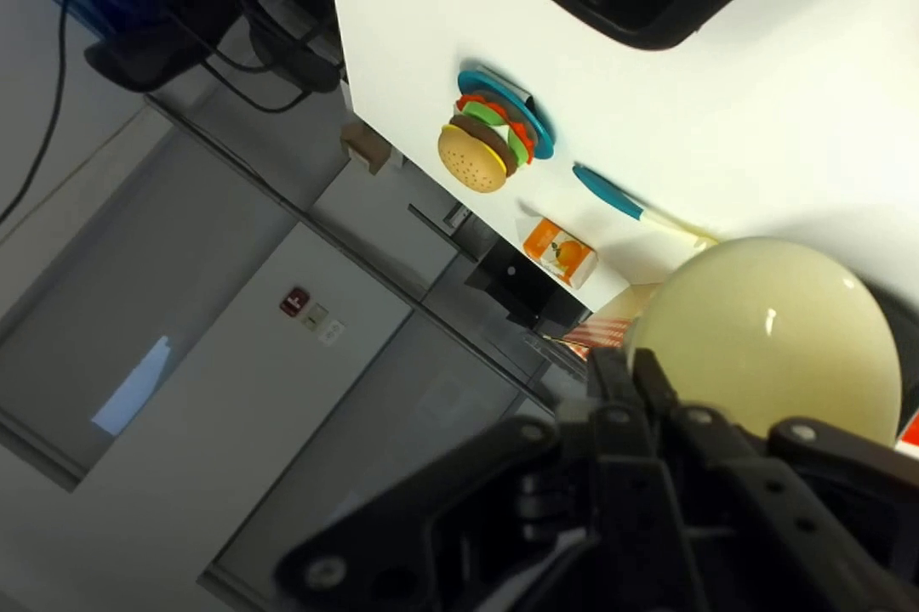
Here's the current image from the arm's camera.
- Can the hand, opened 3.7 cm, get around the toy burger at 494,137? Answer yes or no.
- no
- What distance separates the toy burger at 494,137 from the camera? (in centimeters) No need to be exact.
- 48 cm
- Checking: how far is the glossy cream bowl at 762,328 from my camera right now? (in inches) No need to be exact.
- 8 in
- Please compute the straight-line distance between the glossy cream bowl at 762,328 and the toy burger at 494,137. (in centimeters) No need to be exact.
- 33 cm
